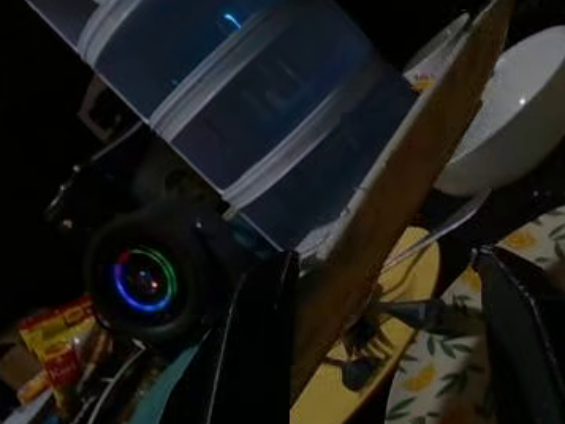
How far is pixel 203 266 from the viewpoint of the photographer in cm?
66.7

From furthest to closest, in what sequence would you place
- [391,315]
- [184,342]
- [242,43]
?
[184,342] → [242,43] → [391,315]

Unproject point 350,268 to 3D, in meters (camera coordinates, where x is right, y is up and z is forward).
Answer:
(0.013, -0.010, 0.121)

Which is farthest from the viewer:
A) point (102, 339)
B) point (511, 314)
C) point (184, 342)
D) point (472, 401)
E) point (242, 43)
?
point (102, 339)

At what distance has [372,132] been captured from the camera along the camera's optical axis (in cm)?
61.4

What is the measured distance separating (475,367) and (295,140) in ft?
1.161

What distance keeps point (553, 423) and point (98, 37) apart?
1.975 ft

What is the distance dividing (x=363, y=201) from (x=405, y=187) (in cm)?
1.5

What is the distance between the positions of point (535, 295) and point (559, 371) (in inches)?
0.57

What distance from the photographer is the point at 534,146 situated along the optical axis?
38.6 centimetres

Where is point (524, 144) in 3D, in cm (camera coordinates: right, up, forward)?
(15.2, 4.3, 38.4)

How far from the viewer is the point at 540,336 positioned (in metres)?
0.080

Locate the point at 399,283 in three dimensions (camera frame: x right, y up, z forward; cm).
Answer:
(7.7, -4.7, 41.4)

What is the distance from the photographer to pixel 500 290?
0.097 meters

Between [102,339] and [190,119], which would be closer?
[190,119]

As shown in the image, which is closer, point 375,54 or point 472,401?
point 472,401

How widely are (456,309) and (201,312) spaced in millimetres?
394

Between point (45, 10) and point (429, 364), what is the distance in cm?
52.6

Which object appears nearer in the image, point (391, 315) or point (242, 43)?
point (391, 315)

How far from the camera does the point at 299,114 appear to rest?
1.986 ft

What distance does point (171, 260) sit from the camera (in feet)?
2.199

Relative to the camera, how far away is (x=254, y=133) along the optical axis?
621mm

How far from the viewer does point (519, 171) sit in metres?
0.398
